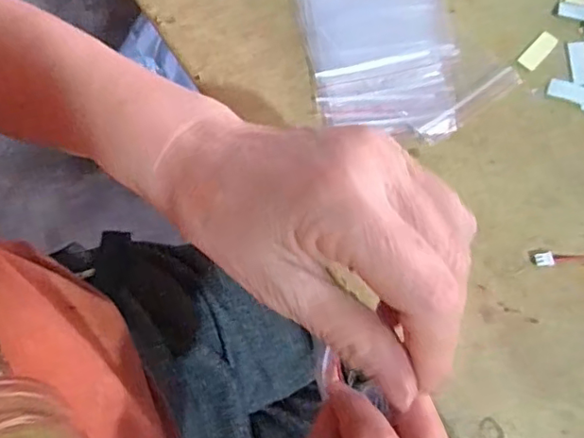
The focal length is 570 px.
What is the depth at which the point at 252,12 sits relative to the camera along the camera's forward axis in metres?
0.355

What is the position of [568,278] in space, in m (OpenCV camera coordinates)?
(0.149, 0.032, 0.316)

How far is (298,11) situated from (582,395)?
268 mm

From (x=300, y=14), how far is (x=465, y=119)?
12.0 centimetres

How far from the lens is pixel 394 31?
34.8 cm

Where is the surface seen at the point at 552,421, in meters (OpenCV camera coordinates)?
(0.131, 0.102, 0.297)

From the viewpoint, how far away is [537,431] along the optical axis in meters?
0.296

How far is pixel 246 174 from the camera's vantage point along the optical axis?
193 millimetres

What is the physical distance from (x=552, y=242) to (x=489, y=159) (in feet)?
0.187

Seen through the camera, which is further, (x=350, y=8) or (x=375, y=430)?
(x=350, y=8)

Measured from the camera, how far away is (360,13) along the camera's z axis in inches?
13.86

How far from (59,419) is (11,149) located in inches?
37.13

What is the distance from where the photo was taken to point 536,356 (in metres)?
0.305

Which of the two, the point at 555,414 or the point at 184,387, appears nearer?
the point at 555,414

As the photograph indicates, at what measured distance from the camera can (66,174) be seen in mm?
1100

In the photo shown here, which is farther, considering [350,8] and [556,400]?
[350,8]

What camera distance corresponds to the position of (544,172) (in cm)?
33.1

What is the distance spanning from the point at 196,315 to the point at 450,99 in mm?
255

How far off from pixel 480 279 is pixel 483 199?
0.046m

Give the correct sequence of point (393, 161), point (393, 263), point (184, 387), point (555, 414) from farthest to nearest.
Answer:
1. point (184, 387)
2. point (555, 414)
3. point (393, 161)
4. point (393, 263)

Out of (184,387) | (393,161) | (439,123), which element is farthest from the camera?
(184,387)

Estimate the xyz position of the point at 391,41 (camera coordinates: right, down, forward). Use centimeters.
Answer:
(6.1, -10.9, 34.7)

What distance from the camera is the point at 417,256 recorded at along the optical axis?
17.4 cm
